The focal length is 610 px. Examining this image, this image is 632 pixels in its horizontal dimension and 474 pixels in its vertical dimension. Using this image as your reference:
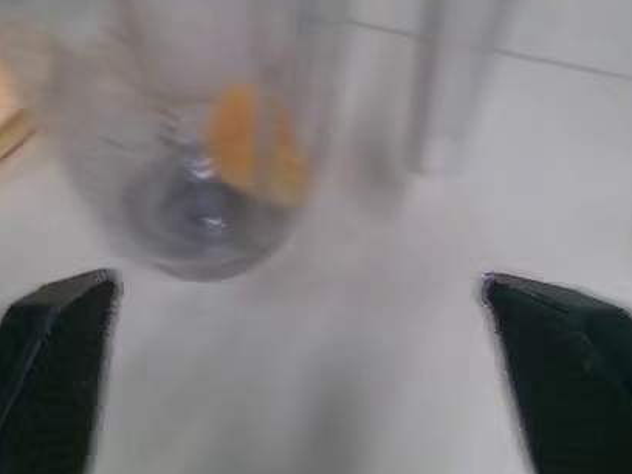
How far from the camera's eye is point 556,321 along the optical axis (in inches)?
3.24

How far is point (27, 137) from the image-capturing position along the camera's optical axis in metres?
0.311

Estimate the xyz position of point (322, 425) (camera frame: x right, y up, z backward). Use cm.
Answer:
(0.2, -6.2, -20.1)

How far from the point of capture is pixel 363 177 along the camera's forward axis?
28.4cm

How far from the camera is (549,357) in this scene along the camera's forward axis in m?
0.084

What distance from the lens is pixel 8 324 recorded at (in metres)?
0.069

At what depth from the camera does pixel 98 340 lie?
0.086 metres

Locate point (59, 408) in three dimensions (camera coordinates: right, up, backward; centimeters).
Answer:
(-3.0, -2.0, -6.9)

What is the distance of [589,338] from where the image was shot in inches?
3.00

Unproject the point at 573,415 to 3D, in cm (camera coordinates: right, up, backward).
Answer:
(3.1, -2.2, -7.7)

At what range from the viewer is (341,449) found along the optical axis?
193mm

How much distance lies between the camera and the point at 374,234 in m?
0.264
